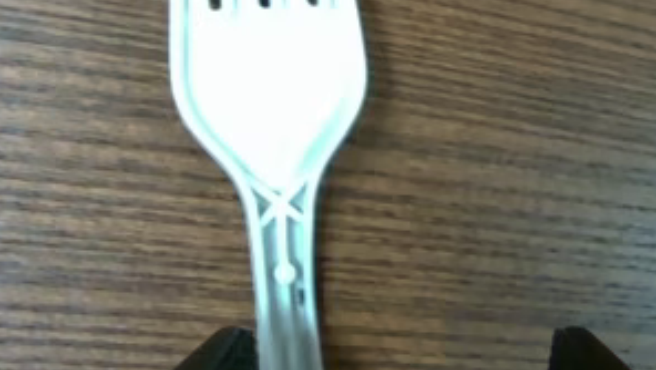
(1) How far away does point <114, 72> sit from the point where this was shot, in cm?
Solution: Around 11.1 cm
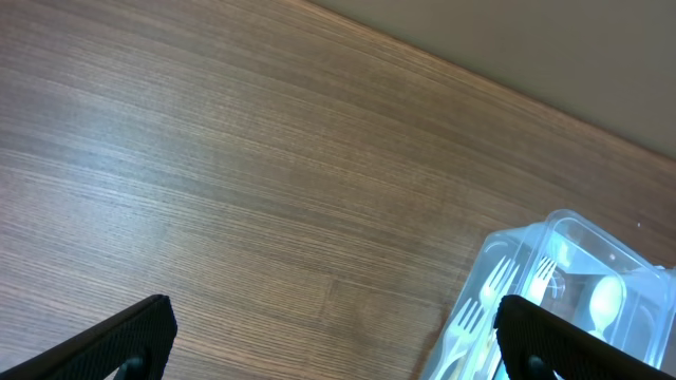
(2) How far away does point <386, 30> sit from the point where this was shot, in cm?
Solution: Around 40.3 cm
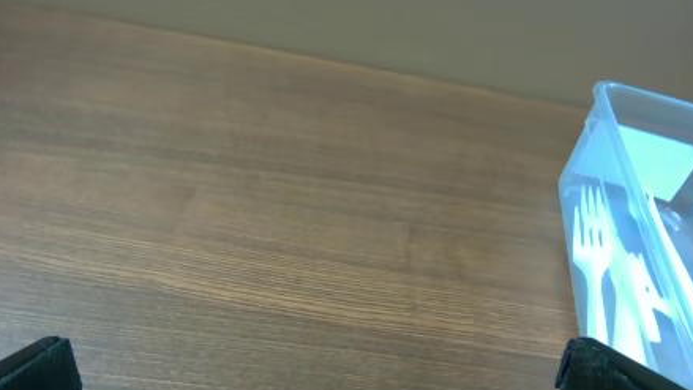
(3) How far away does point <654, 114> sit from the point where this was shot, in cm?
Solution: Around 44.1 cm
